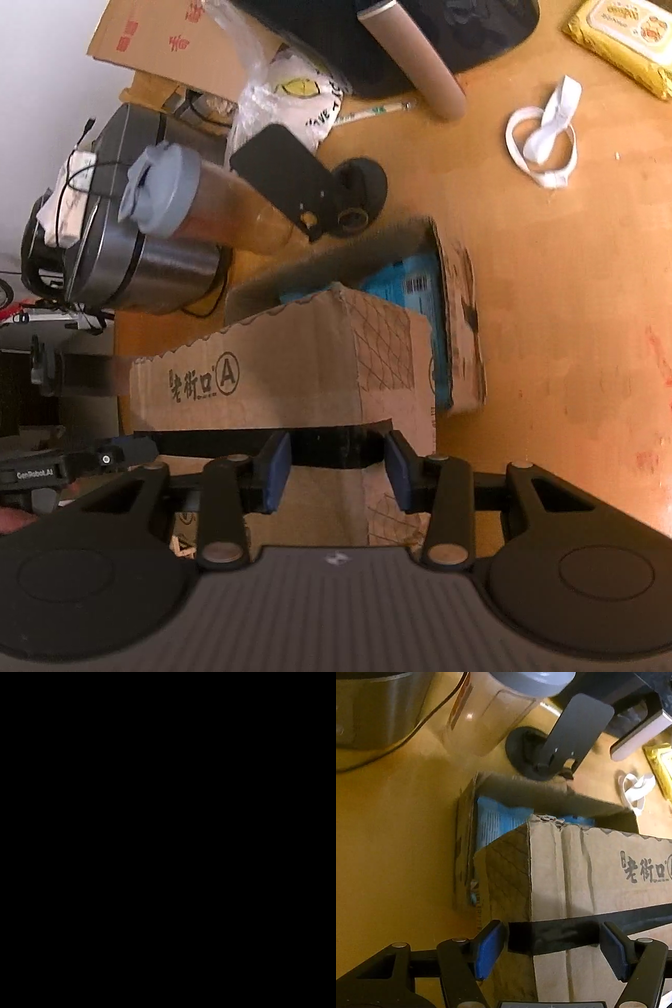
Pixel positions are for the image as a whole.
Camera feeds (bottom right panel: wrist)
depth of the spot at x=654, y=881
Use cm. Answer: ~17.5 cm
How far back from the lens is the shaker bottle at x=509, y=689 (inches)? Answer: ~7.5 in
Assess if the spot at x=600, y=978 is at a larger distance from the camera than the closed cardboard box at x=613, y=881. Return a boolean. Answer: false
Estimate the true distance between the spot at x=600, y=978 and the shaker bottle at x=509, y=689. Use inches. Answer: ~8.3 in
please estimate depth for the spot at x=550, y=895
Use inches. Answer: ~5.2 in
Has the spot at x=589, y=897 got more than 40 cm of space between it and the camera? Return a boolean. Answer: false
